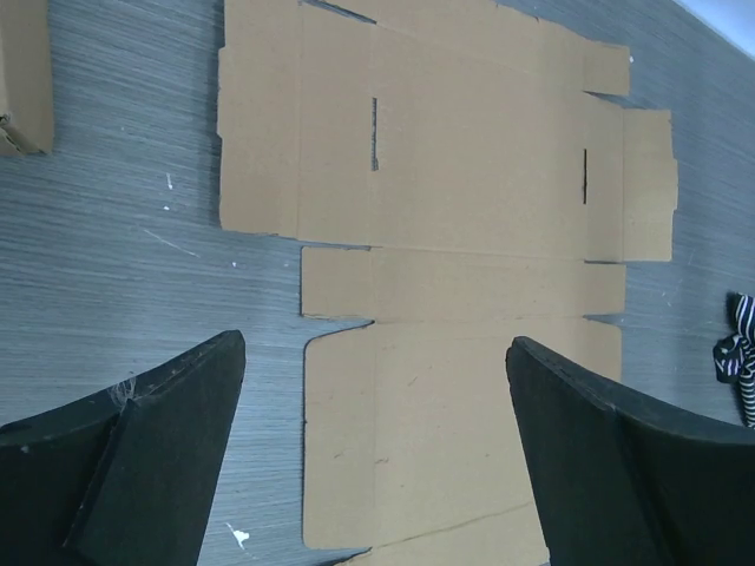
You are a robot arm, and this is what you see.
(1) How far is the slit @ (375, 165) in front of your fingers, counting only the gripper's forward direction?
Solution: That'd be 9.0 inches.
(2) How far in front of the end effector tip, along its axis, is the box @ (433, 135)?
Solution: About 10.7 inches, forward only.
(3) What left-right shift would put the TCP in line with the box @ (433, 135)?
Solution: Best guess: 1.9 inches to the right.
